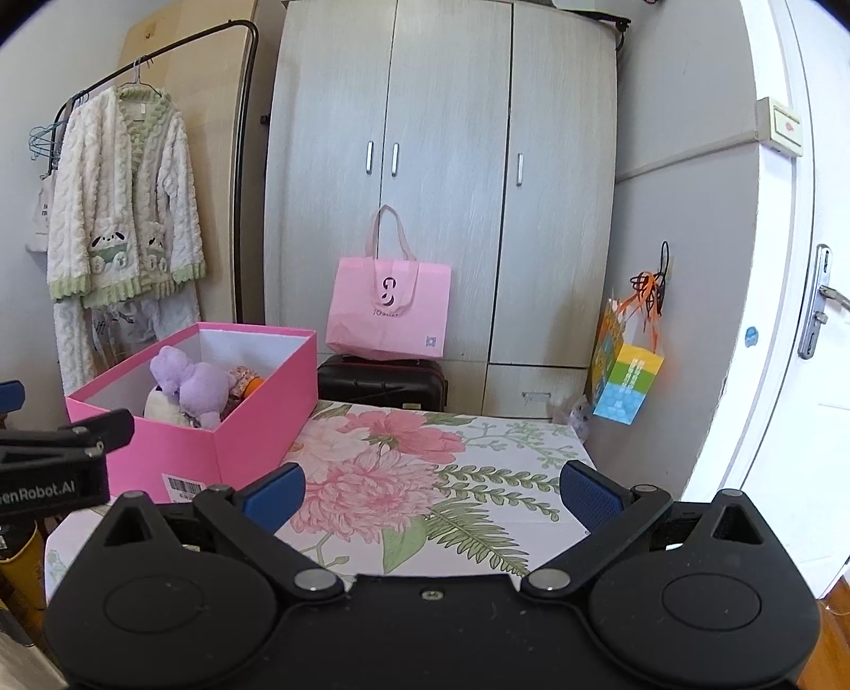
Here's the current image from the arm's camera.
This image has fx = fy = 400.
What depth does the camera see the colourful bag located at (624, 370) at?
Roughly 78.6 cm.
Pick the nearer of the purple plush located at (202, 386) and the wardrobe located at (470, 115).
Should be the purple plush.
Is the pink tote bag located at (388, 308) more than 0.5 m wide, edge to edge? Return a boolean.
false
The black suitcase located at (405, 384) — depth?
Looks like 100.9 cm.
